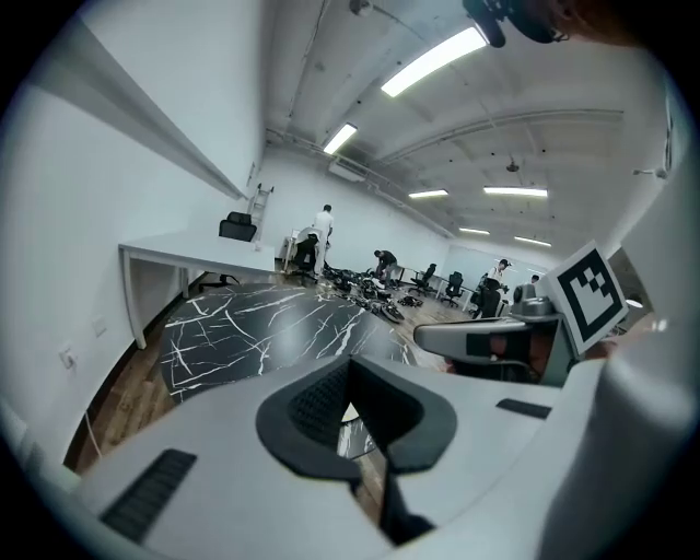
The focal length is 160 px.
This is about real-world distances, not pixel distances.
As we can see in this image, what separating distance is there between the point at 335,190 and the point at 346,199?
1.390 feet

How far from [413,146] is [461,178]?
1791 mm

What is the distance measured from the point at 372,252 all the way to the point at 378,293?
7.191 ft

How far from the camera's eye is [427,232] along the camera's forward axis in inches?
246.85

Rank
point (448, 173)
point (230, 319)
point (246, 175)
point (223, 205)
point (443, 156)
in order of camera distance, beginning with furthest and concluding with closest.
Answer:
point (448, 173) → point (443, 156) → point (246, 175) → point (223, 205) → point (230, 319)

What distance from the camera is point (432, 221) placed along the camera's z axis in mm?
5790

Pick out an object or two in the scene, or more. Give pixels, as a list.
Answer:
- white desk (186,246)

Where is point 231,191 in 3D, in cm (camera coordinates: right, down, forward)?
(-222.1, -156.7, 250.2)

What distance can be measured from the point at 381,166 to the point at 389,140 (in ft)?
4.556

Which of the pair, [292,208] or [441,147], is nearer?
[441,147]

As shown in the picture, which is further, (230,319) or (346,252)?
(346,252)

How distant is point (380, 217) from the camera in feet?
17.572

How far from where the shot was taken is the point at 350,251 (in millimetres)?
5194

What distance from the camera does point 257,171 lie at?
3525 mm

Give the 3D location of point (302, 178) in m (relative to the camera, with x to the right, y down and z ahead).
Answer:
(-1.345, -2.731, 4.171)

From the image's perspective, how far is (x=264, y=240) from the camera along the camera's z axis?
13.670ft

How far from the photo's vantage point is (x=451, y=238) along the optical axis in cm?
657.9

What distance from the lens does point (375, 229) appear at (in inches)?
211.69
